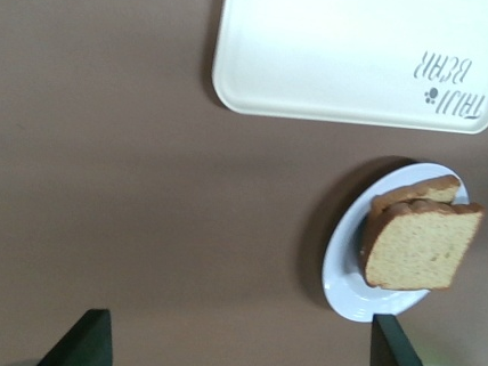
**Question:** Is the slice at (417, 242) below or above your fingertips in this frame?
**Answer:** above

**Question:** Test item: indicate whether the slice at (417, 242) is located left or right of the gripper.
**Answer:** right

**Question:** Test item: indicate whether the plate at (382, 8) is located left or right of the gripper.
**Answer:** right

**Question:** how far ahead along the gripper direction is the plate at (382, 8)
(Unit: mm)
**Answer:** 284 millimeters

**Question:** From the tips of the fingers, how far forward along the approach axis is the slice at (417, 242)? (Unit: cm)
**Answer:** 31.8 centimeters

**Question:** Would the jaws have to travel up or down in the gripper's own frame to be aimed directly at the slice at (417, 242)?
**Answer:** down

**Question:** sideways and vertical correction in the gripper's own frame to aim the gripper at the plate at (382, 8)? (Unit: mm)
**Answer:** 119 millimeters to the right, 196 millimeters up

